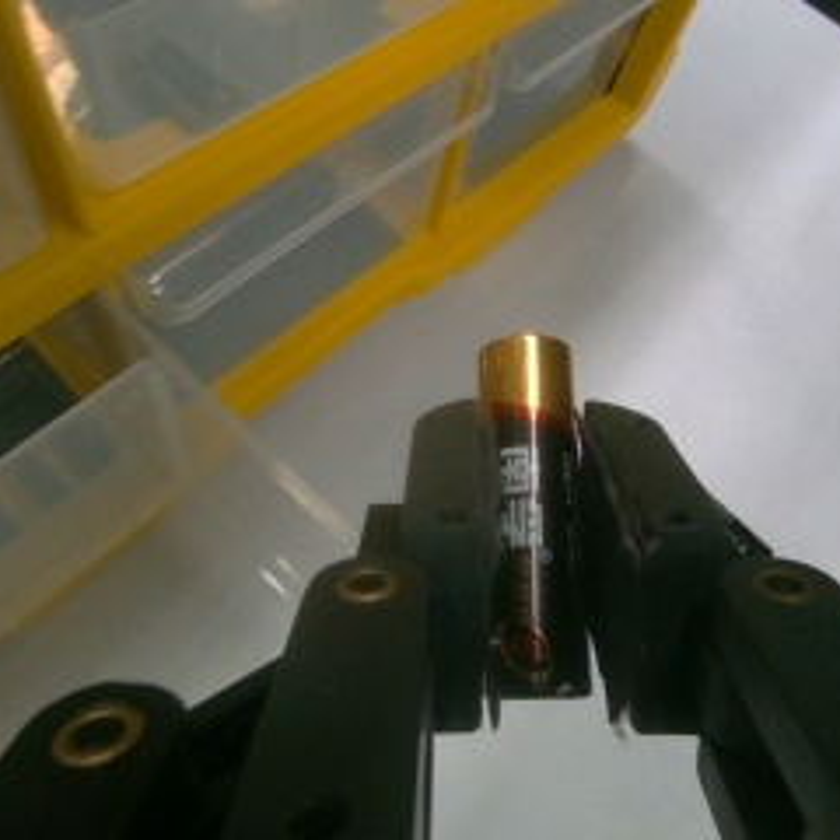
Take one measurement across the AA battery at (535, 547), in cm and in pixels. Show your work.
True span ≈ 4.3 cm
Edge pixels: (528, 337), (541, 693)
Apparent span = √((541 - 528)² + (693 - 337)²) = 356 px
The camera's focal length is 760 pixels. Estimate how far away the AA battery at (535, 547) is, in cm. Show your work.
Depth = focal length · true span / apparent span = 760 · 4.3 / 356 = 9.2 cm
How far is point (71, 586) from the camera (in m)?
0.226
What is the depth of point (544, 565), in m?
0.090
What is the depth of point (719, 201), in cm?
35.4
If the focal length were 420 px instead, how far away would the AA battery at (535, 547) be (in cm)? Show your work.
Depth = focal length · true span / apparent span = 420 · 4.3 / 356 = 5.1 cm
